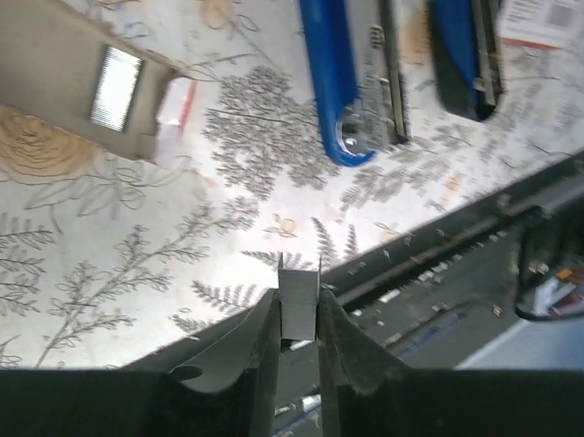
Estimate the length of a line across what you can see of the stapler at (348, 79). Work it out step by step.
Physical size ≈ 4.0 cm
Edges: (314, 85), (400, 72)
Size in the image = √((400 − 314)² + (85 − 72)²) = 87 px
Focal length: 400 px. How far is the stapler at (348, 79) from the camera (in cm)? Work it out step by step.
Depth = focal length × physical size / size in the image = 400 × 4.0 / 87 = 18.4 cm
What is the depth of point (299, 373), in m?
0.257
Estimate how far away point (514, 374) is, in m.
0.034
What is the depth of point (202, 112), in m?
0.167
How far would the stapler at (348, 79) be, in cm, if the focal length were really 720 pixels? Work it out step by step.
Depth = focal length × physical size / size in the image = 720 × 4.0 / 87 = 33.1 cm
